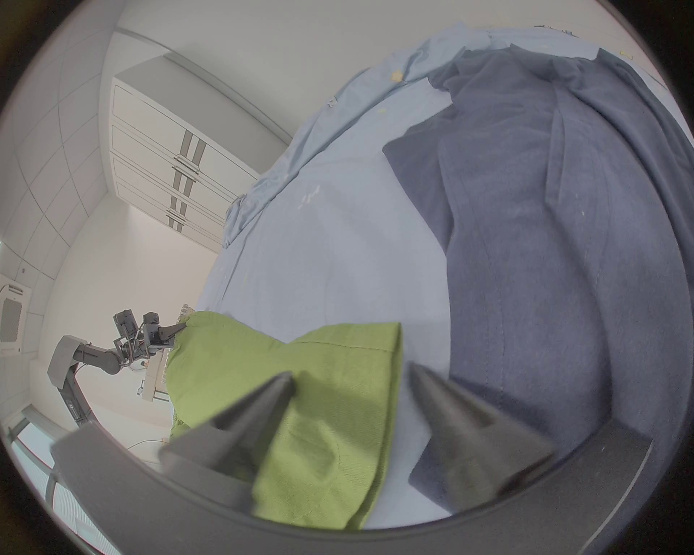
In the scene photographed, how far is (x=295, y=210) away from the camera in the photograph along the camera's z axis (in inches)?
12.15

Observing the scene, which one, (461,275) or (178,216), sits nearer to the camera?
(461,275)

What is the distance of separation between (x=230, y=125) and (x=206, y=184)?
0.488 meters

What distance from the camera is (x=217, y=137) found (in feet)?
2.851

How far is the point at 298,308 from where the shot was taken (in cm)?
16.7

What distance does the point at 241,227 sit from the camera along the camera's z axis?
0.728 m

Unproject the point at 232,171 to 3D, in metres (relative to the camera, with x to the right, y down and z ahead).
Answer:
(-0.784, -0.736, 1.065)

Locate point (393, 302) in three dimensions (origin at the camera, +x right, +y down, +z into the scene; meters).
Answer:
(0.027, 0.014, 0.104)

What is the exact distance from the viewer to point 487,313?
0.199ft

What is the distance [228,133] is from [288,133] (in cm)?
50.1

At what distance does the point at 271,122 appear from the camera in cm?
116.9

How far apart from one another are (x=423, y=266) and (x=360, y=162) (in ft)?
0.634

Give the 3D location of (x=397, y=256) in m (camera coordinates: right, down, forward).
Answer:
(0.033, -0.014, 0.117)

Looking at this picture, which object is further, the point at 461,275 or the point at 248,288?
the point at 248,288

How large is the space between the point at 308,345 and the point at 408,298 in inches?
2.61

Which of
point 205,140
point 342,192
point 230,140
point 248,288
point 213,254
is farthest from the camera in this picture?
point 213,254

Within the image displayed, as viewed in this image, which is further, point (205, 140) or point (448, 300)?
point (205, 140)

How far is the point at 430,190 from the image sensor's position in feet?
0.375

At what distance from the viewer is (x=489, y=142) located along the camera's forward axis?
8.0 centimetres

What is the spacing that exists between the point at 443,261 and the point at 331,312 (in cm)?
8.3

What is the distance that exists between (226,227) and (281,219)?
2.886 ft

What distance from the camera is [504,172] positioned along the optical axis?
7.0 cm

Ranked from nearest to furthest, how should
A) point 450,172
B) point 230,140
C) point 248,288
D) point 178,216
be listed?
point 450,172
point 248,288
point 230,140
point 178,216
